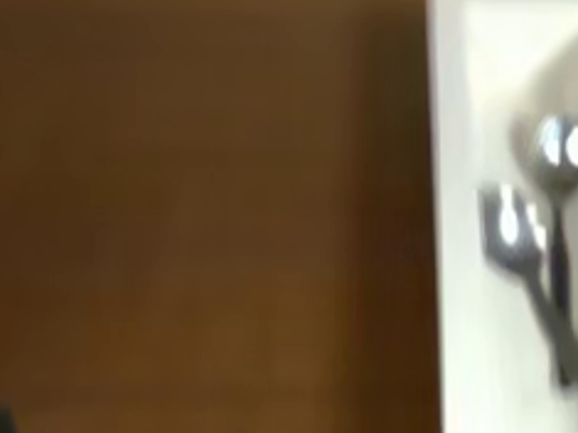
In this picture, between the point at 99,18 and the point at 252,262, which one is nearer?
the point at 252,262

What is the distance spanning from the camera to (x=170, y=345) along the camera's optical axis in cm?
35.3

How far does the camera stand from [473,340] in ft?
0.955

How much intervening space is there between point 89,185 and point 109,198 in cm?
1.3

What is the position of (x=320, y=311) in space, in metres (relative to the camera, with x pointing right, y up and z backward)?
(0.015, -0.041, -0.357)

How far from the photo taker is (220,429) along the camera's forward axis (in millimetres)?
330

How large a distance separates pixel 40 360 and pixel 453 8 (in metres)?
0.252

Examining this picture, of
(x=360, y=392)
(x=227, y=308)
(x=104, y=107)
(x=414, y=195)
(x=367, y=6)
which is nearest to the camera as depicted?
(x=360, y=392)

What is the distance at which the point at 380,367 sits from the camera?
34.0 centimetres

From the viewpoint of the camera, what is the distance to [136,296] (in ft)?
1.207

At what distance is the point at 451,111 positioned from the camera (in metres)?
0.355

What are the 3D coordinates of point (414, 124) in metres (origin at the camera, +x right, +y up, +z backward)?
(0.067, 0.049, -0.416)

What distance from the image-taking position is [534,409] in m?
0.321

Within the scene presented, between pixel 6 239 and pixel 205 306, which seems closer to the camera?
pixel 205 306

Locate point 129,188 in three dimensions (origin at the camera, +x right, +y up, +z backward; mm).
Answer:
(-76, 14, -402)

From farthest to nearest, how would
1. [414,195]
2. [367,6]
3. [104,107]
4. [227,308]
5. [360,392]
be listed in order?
[367,6], [104,107], [414,195], [227,308], [360,392]

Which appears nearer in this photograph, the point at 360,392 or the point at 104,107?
the point at 360,392

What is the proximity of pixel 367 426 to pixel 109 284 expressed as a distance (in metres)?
0.132

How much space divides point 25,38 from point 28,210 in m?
0.123

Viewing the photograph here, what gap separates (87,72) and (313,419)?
23.3 centimetres

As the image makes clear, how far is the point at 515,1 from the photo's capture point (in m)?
0.396

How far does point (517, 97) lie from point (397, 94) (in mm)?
66

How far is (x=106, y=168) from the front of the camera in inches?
16.16
